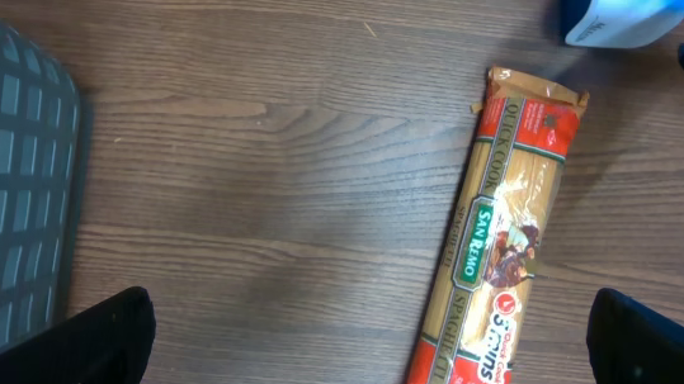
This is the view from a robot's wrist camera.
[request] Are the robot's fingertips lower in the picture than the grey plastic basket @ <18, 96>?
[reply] yes
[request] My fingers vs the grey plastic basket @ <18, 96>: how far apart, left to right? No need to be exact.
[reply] 9 in left
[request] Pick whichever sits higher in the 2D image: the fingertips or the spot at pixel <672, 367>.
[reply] the fingertips
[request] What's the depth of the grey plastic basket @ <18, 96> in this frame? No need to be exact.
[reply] approx. 10 in
